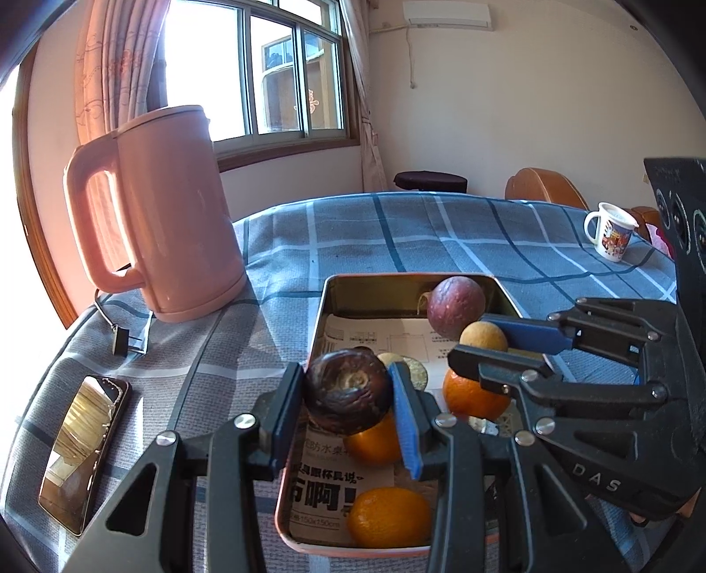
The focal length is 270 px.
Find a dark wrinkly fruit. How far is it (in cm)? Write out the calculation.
Pixel: (347, 385)
Endpoints: (305, 404), (390, 378)
Apparent size = √((390 - 305)² + (404 - 378)²) = 89 px
Actual size ≈ 3.7 cm
Depth = focal length · actual size / apparent size = 270 · 3.7 / 89 = 11.2 cm
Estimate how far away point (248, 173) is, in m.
1.15
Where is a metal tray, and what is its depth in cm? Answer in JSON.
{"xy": [349, 295], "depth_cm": 23.1}
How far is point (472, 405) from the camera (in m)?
0.13
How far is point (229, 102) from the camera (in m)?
0.99
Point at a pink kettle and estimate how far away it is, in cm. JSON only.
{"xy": [177, 233], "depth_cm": 23.2}
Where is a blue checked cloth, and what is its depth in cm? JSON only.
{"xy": [204, 370], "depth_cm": 19.3}
